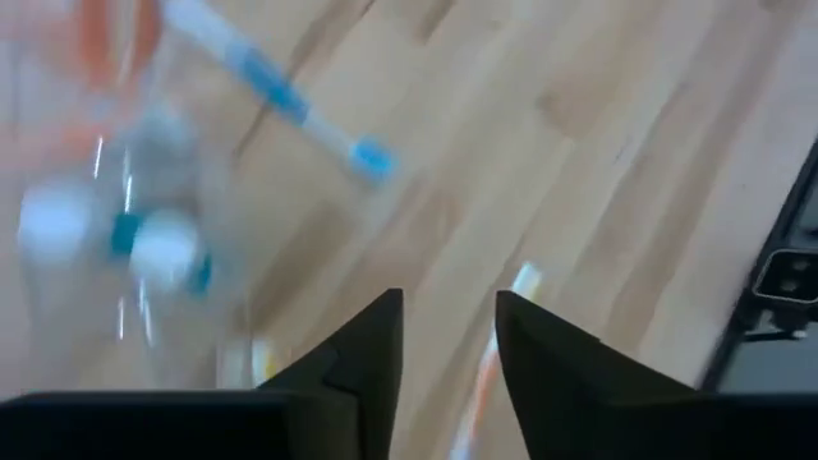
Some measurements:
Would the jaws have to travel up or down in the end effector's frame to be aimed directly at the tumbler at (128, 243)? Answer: down
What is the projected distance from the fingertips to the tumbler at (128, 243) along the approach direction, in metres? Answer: 0.126 metres
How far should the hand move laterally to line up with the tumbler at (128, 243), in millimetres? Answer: 177 millimetres left
